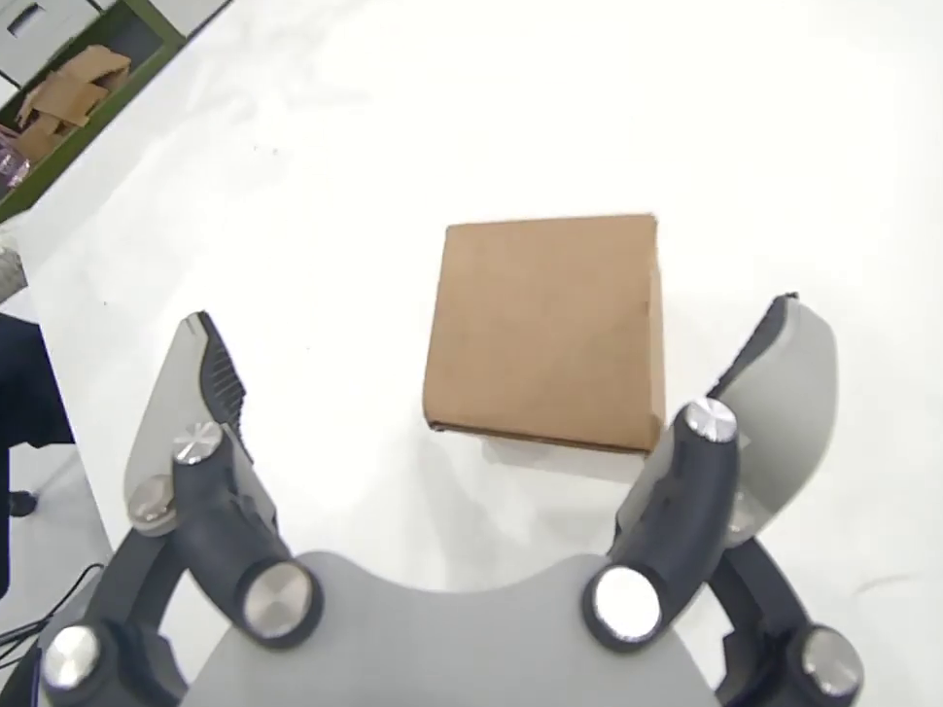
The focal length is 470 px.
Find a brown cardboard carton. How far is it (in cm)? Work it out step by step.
Position in the image: (547, 321)
Endpoints: (543, 221), (543, 440)
Size in the image = 440 - 221 = 219 px
Actual size ~ 7.9 cm
Depth = focal length * actual size / size in the image = 470 * 7.9 / 219 = 17.0 cm
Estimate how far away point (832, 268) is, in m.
0.212
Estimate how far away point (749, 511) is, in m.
0.078
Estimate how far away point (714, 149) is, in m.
0.252
